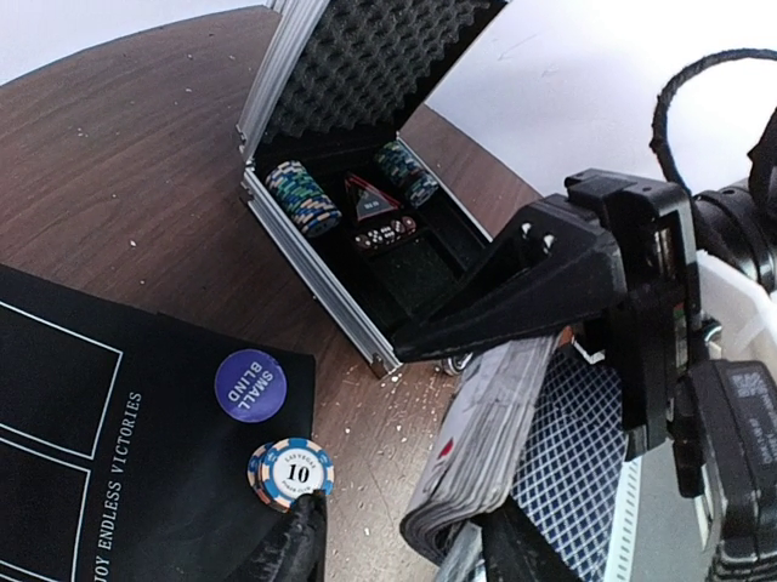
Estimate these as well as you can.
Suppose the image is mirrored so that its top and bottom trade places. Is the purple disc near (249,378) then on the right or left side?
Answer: left
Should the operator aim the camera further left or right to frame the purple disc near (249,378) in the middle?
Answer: left
